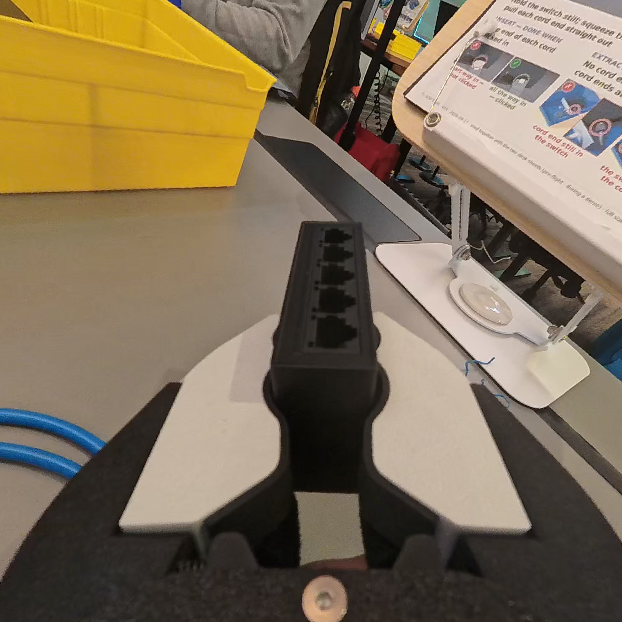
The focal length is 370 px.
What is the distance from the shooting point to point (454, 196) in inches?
13.48

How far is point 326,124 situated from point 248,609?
58.25 inches

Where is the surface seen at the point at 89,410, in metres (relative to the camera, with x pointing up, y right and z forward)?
(-0.049, -0.103, 0.174)

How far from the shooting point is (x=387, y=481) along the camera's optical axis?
6.6 centimetres

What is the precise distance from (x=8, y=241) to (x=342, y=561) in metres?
0.262

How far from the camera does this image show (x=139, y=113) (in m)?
0.284

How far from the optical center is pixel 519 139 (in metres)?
0.267

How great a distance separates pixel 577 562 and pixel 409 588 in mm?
29

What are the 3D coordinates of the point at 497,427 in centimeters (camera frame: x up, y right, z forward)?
(-2.6, 4.1, 7.7)

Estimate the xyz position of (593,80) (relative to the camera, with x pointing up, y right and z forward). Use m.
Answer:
(0.151, 0.191, 0.254)

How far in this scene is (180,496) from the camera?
0.211 feet

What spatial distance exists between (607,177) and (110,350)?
0.315 metres

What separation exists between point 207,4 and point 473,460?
1.143 meters

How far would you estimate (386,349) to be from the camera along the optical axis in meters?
0.104

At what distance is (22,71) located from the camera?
0.747ft

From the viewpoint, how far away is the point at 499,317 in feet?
1.208

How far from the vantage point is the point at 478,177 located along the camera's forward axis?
0.903 feet
